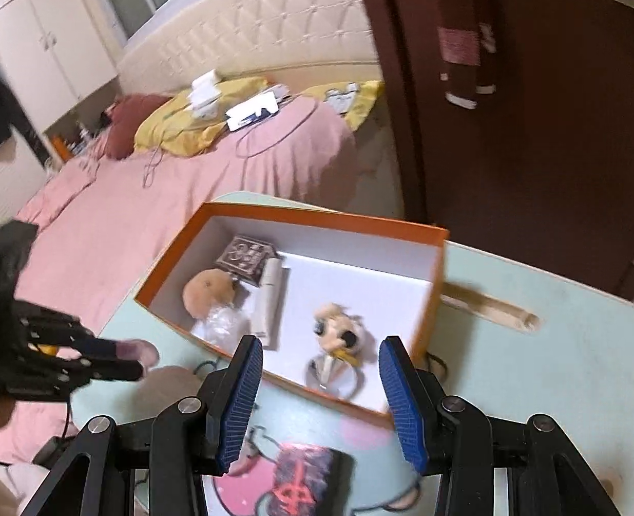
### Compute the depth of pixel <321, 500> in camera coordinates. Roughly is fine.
approx. 16 centimetres

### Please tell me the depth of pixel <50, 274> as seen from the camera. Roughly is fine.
approx. 74 centimetres

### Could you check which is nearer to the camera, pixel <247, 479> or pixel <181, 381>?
pixel <247, 479>

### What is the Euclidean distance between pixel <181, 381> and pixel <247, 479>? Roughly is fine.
approx. 12 centimetres

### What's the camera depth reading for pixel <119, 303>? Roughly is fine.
approx. 51 centimetres

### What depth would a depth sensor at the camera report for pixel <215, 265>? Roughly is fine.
approx. 34 centimetres

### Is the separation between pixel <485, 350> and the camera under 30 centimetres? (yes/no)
yes

